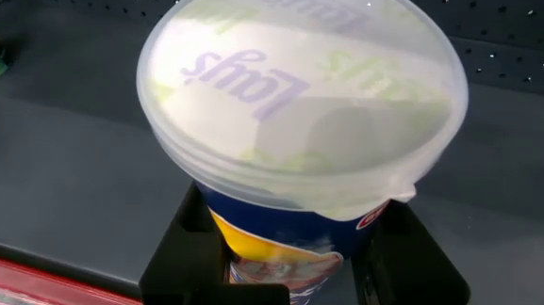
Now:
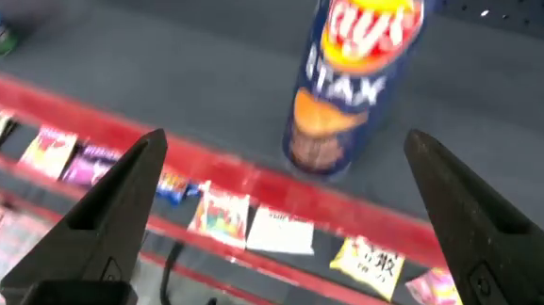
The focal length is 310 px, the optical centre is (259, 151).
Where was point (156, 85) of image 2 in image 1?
[75, 205]
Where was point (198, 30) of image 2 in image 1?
[128, 119]
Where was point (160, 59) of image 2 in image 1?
[81, 166]
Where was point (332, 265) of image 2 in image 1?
out of view
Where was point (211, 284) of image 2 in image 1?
out of view
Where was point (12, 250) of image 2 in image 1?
out of view
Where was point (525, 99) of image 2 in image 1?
[512, 171]
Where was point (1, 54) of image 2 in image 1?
out of view
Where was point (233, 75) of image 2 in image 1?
[169, 179]
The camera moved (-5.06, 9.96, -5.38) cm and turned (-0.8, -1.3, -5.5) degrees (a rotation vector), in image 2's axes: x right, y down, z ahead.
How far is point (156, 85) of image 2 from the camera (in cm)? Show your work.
In image 1: (75, 205)
Lens distortion: small
With the camera's turn undone = (75, 205) rotated by (0.8, 1.3, 5.5) degrees = (81, 183)
Shift in y = 183 - 85 = 98 px
Pixels from centre = 183 - 151 = 32 px
Depth = (focal length * move down - pixels from centre * move ahead) / shift = (310 * 9.96 - 32 * (-5.38)) / 98 = (3087.6 - (-172.16)) / 98 = 3259.76 / 98 = 33.3 cm
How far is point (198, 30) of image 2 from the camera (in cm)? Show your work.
In image 1: (128, 119)
Lens distortion: small
With the camera's turn undone = (128, 119) rotated by (0.8, 1.3, 5.5) degrees = (140, 103)
Shift in y = 103 - 30 = 73 px
Pixels from centre = 103 - 151 = -48 px
Depth = (focal length * move down - pixels from centre * move ahead) / shift = (310 * 9.96 - (-48) * (-5.38)) / 73 = (3087.6 - 258.24) / 73 = 2829.36 / 73 = 38.8 cm
